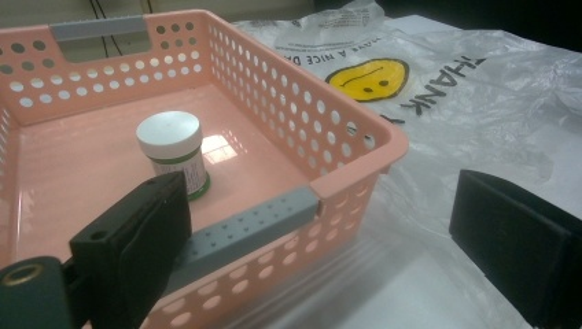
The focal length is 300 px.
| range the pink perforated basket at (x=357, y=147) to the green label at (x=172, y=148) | 11.5 centimeters |
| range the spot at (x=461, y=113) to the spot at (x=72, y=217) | 37.7 centimeters |
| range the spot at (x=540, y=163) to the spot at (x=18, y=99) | 48.4 centimeters |
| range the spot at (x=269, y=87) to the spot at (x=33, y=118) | 23.6 centimeters |
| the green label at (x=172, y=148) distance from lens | 18.7 centimeters |
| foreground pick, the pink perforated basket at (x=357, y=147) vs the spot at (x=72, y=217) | the pink perforated basket at (x=357, y=147) |
